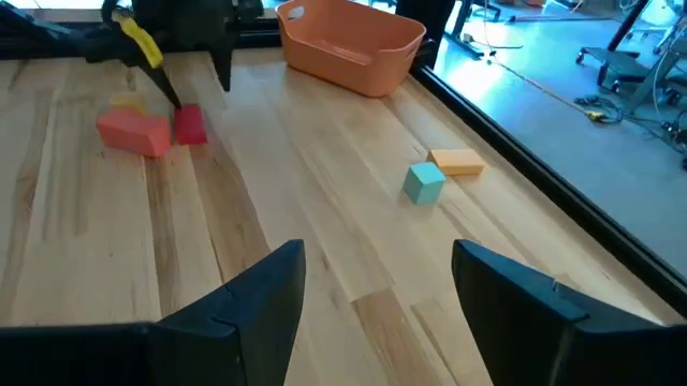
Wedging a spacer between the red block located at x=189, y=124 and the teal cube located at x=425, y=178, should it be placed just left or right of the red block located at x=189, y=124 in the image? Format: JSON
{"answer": "right"}
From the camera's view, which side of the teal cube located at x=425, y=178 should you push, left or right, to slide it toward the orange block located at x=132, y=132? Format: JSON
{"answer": "right"}
